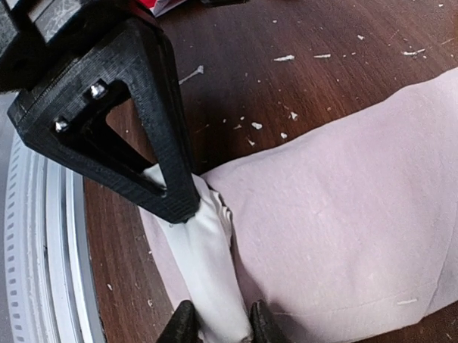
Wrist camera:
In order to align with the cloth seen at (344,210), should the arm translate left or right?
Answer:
Right
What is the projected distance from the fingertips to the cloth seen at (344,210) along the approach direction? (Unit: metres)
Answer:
0.020 metres
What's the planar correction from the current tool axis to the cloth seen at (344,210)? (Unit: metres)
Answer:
Right: 0.050 metres, up: 0.035 metres
